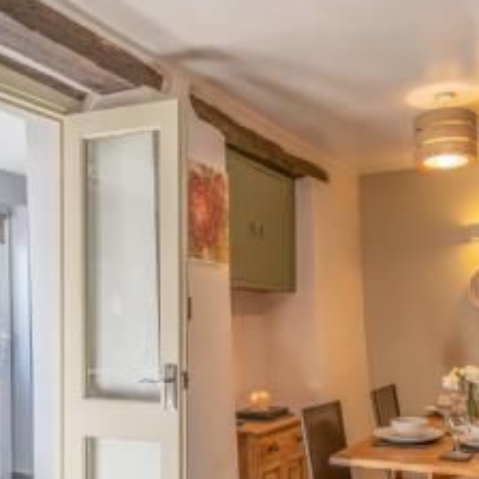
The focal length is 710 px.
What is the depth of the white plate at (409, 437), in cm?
295.2
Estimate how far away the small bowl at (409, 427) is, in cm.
298.4
